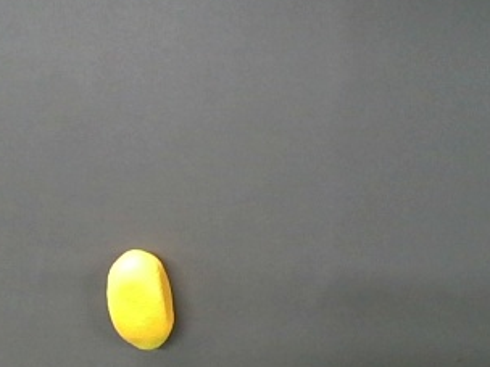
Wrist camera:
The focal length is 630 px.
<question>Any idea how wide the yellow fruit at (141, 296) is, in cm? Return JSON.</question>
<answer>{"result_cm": 5.6}</answer>
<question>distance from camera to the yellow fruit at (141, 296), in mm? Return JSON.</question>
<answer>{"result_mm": 514}</answer>
